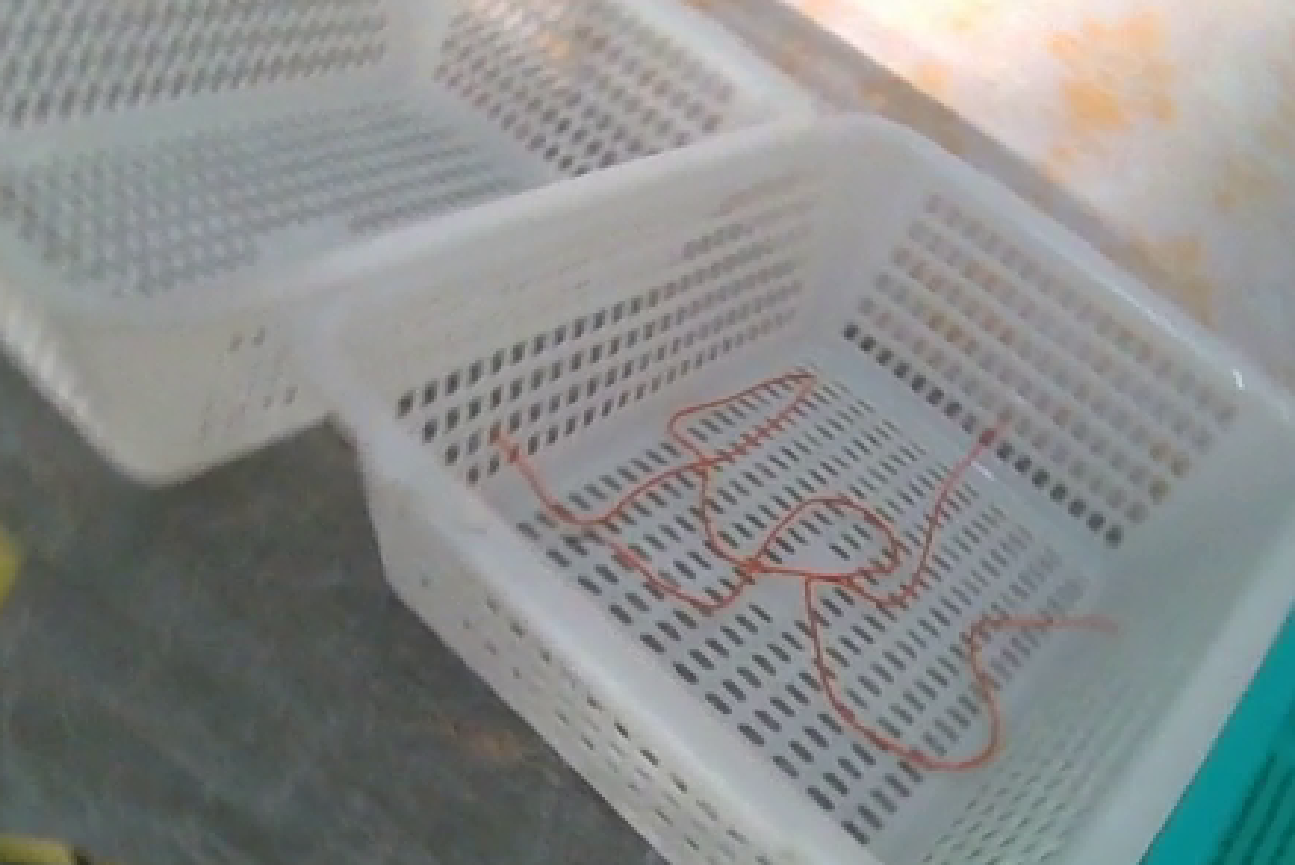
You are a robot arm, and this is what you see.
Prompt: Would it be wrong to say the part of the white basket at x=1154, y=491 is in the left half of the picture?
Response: Yes.

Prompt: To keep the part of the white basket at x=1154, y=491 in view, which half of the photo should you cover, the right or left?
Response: Left.

